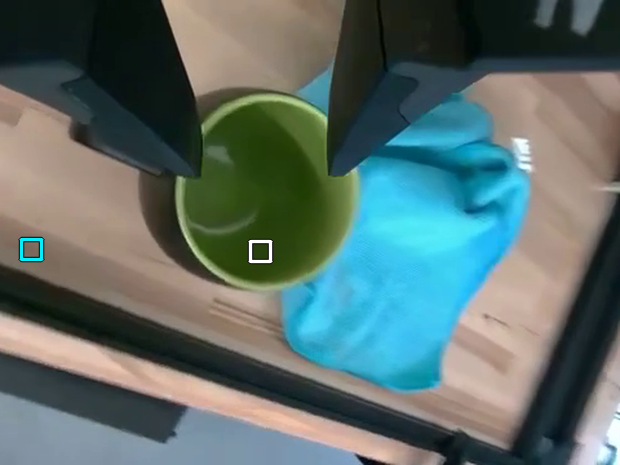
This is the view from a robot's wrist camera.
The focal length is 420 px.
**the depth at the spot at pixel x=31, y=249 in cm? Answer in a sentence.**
The depth of the spot at pixel x=31, y=249 is 23.6 centimeters.

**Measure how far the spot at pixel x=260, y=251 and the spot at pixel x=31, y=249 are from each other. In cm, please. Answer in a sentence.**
The spot at pixel x=260, y=251 and the spot at pixel x=31, y=249 sit about 13.4 centimeters from each other.

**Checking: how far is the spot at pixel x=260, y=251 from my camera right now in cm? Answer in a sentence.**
The z-distance from the camera to the spot at pixel x=260, y=251 is 22.6 centimeters.

